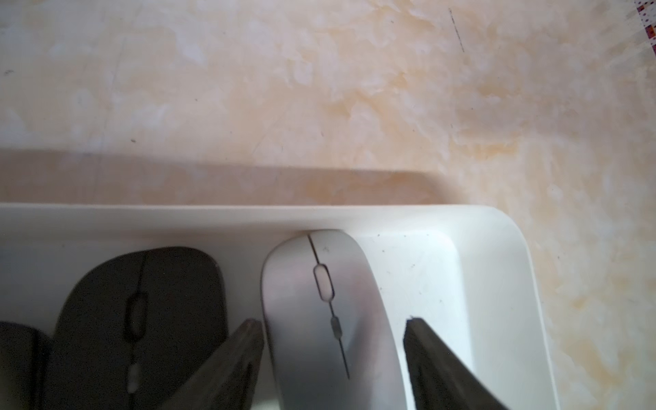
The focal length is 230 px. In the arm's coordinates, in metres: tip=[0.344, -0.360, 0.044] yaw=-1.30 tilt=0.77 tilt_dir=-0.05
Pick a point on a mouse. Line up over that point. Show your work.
Mouse: at (336, 363)
Spot straight below the gripper: (324, 327)
Gap right in the image ≈ 0.005 m
Gap up in the image ≈ -0.014 m
Image right, in the arm's axes = (cos(yaw), sin(yaw)) = (cos(-1.30), sin(-1.30)) = (0.267, -0.964)
Image up, in the arm's axes = (-sin(yaw), cos(yaw)) = (0.964, 0.267)
Move = gap right · image right + gap up · image up = 0.005 · (0.267, -0.964) + (-0.014) · (0.964, 0.267) = (-0.012, -0.009) m
Goal = tip + move = (0.344, -0.360) + (-0.012, -0.009) = (0.332, -0.369) m
Length of the move = √((-0.012)² + (-0.009)²) = 0.015 m
Already lined up (within 0.02 m)? 0.015 < 0.02, so yes
